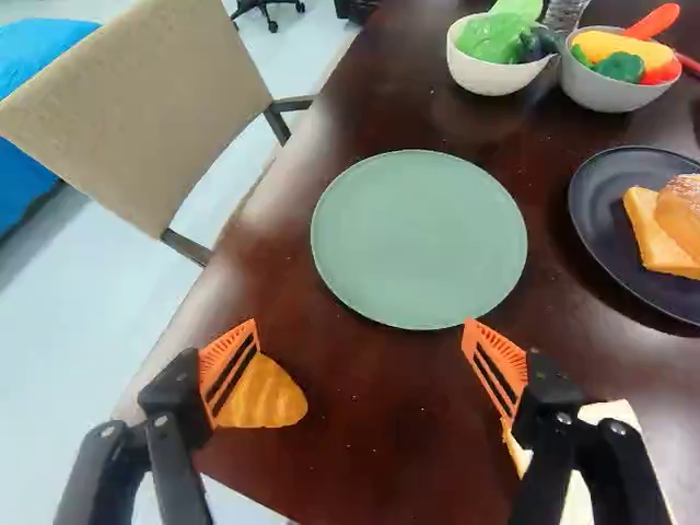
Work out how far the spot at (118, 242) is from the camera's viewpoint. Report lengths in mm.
It's about 1325mm away.
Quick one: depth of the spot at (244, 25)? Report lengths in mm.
It's roughly 2244mm from the lens.
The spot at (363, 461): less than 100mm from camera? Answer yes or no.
no
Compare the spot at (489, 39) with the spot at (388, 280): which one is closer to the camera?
Going with the spot at (388, 280).
